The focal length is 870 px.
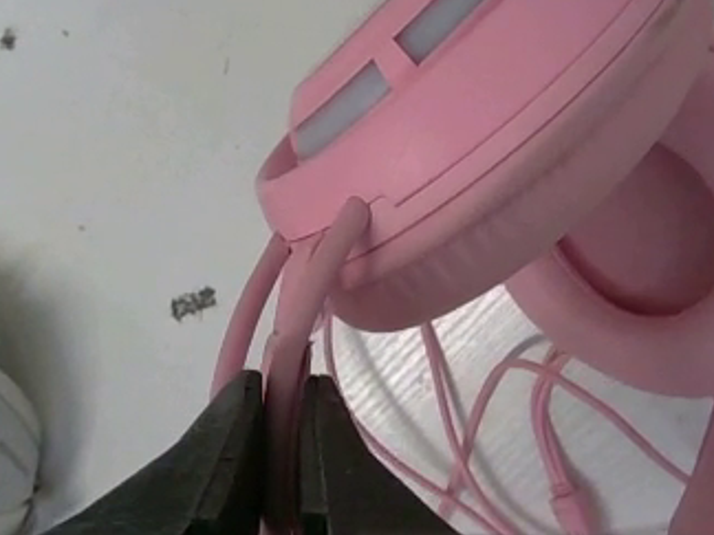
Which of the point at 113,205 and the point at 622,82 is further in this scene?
the point at 113,205

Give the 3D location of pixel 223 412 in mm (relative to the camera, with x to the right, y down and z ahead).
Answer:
(-19, 21, 121)

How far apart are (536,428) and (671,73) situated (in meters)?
0.256

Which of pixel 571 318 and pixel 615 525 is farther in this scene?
pixel 615 525

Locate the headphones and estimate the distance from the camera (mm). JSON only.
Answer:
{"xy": [518, 73], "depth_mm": 138}

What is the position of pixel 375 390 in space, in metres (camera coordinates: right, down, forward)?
(0.008, 0.057, 0.402)

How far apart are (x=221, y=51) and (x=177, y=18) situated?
0.092ft

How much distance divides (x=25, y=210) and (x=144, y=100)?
10.0 centimetres

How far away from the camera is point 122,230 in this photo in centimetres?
43.9

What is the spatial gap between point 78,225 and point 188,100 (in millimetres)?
96

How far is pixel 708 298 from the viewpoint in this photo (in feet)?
0.731

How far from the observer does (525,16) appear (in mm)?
140

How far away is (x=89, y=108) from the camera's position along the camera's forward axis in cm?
43.2

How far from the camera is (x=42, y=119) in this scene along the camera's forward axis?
444mm

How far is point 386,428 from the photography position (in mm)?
404

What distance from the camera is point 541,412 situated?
0.372 metres

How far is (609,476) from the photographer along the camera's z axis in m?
0.369
